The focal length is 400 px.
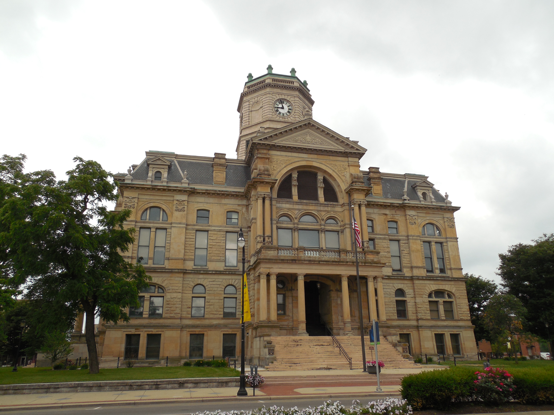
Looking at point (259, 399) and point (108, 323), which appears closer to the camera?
point (259, 399)

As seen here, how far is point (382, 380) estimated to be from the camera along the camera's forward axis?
21.1 metres

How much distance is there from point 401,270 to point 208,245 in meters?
19.9

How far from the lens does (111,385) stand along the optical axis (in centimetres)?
1780

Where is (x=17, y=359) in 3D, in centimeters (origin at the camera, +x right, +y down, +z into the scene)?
(-2249, 1318, 3469)

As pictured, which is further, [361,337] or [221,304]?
[221,304]

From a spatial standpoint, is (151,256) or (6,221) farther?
(151,256)

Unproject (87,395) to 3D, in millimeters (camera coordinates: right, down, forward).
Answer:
(-7898, 7834, 16688)

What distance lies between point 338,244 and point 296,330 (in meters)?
9.01

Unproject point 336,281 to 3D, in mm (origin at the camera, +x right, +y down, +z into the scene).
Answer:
(5332, 6618, 35688)

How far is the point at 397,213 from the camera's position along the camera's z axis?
43.0 metres

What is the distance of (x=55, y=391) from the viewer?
17.4 m

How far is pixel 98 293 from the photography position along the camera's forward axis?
24.4 m

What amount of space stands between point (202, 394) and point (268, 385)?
14.3ft

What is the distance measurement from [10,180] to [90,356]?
45.9 ft

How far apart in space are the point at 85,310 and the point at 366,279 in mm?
22307

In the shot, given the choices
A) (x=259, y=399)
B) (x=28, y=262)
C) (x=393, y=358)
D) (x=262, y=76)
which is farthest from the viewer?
(x=262, y=76)

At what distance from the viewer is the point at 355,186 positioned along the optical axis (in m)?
37.6

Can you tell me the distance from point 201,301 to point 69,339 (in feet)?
51.4

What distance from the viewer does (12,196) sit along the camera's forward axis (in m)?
24.8

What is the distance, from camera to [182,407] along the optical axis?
565 inches

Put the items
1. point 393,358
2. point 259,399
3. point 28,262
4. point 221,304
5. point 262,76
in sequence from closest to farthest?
1. point 259,399
2. point 28,262
3. point 393,358
4. point 221,304
5. point 262,76

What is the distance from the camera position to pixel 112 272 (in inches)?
1050
